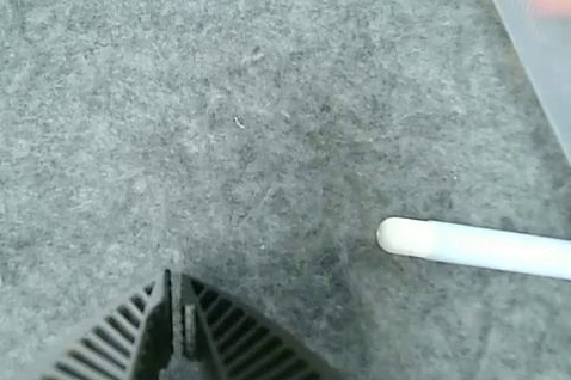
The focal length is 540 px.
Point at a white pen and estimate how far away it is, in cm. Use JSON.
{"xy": [486, 251], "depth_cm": 16.7}
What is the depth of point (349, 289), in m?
0.164
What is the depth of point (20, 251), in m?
0.158
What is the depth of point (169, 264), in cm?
16.1
